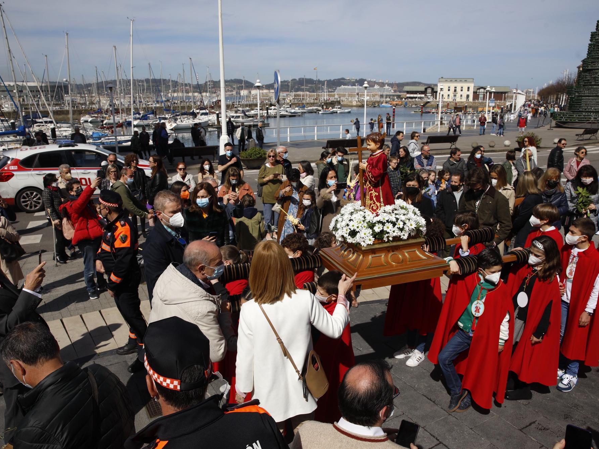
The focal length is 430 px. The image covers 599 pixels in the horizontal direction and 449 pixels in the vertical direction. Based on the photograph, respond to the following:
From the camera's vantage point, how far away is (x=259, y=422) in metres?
1.83

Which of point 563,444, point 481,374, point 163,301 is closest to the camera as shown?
point 563,444

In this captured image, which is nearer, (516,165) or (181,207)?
(181,207)

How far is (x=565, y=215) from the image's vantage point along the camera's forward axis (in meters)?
8.13

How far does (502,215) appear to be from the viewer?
6.64 m

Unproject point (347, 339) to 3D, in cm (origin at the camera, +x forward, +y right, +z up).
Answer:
(382, 43, -103)

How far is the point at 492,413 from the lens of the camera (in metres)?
4.30

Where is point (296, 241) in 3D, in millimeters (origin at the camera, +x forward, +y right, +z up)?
(4402, -32, -170)

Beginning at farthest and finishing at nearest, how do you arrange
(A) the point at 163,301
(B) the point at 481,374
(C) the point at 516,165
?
(C) the point at 516,165 > (B) the point at 481,374 > (A) the point at 163,301

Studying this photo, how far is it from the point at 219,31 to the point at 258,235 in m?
12.5

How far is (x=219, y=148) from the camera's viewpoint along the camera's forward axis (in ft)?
66.7

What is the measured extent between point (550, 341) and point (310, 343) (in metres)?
2.82

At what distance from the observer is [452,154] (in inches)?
415

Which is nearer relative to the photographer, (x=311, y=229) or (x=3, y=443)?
(x=3, y=443)

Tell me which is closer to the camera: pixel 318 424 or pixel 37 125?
pixel 318 424

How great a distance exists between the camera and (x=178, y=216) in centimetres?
482

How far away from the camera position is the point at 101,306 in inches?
275

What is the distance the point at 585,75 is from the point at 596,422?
35.5 metres

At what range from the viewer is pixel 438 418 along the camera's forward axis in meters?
4.24

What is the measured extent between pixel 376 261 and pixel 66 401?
2.50 meters

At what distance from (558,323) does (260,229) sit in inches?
168

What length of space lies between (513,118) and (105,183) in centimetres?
4567

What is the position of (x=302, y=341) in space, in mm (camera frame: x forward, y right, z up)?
(3028, 24, -831)
